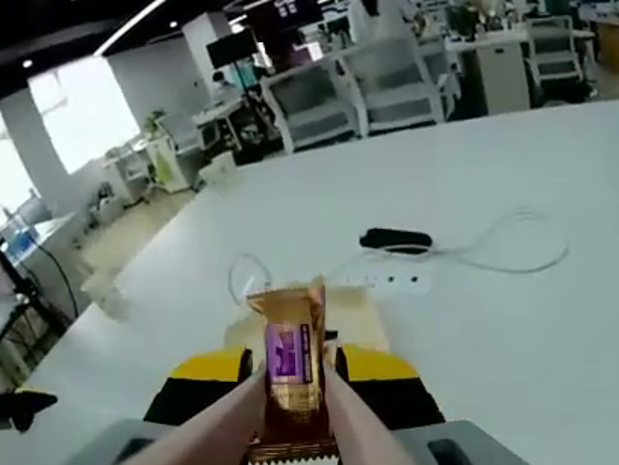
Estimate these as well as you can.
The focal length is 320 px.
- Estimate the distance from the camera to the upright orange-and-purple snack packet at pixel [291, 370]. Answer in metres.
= 0.106
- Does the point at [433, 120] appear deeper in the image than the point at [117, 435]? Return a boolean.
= true
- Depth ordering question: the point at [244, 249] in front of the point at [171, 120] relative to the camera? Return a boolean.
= true
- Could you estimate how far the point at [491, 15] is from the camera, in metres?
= 2.423
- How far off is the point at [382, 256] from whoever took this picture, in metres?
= 0.467
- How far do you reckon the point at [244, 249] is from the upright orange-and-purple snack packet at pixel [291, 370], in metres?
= 0.538
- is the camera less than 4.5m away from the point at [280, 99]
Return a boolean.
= true
